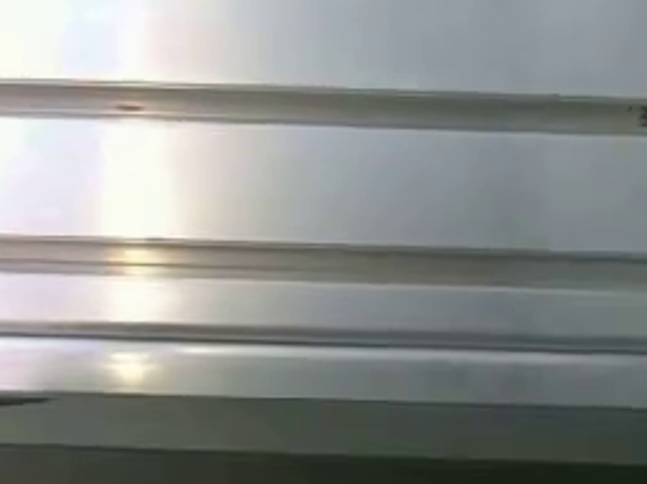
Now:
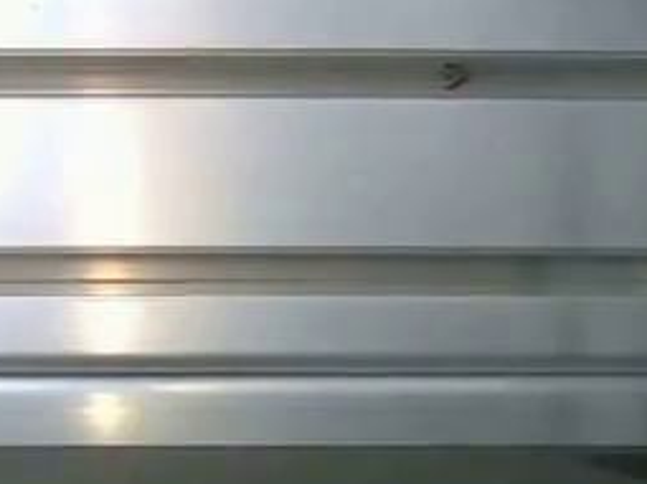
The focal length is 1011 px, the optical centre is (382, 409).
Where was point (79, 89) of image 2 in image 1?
[361, 120]
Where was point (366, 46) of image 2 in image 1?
[587, 93]
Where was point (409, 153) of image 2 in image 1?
[616, 178]
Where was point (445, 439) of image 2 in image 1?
[633, 404]
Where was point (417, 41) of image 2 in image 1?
[626, 91]
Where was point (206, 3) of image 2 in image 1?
[463, 55]
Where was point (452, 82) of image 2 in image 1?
out of view
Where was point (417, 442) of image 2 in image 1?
[612, 405]
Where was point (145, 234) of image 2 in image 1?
[408, 236]
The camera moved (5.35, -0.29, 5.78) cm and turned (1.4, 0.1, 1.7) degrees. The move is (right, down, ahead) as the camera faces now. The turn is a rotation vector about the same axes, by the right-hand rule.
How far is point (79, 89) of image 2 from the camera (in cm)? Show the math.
Same point in image 1: (361, 120)
Lens distortion: small
With the camera's turn undone = (361, 120) rotated by (-1.4, -0.1, -1.7) degrees = (351, 147)
Shift in x = 351 - 79 = 272 px
Pixels from centre = 351 - 382 = -31 px
Depth = (focal length · move right - pixels from centre · move ahead) / shift = (1011 · 5.35 - (-31) · 5.78) / 272 = (5408.85 - (-179.18)) / 272 = 5588.03 / 272 = 20.5 cm
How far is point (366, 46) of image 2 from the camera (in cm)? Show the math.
Same point in image 1: (587, 93)
Lens distortion: small
With the camera's turn undone = (587, 93) rotated by (-1.4, -0.1, -1.7) degrees = (575, 114)
Shift in x = 575 - 366 = 209 px
Pixels from centre = 575 - 382 = 193 px
Depth = (focal length · move right - pixels from centre · move ahead) / shift = (1011 · 5.35 - 193 · 5.78) / 209 = (5408.85 - 1115.54) / 209 = 4293.31 / 209 = 20.5 cm
